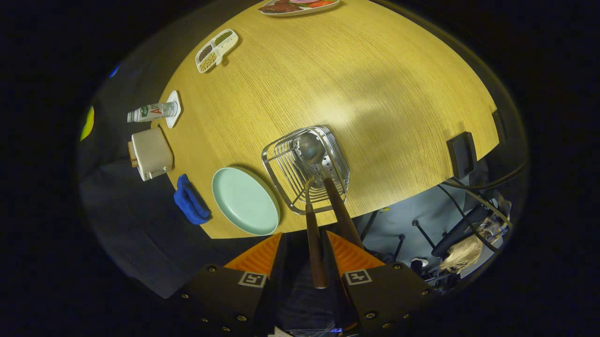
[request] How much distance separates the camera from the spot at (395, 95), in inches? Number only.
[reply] 6.8
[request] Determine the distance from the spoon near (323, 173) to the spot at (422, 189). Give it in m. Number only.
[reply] 0.185
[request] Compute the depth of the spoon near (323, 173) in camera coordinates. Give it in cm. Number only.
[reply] 25.3
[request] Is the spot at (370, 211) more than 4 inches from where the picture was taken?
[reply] Yep
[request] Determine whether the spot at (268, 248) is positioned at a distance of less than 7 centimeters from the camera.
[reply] Nope
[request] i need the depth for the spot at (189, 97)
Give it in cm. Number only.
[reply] 30.7
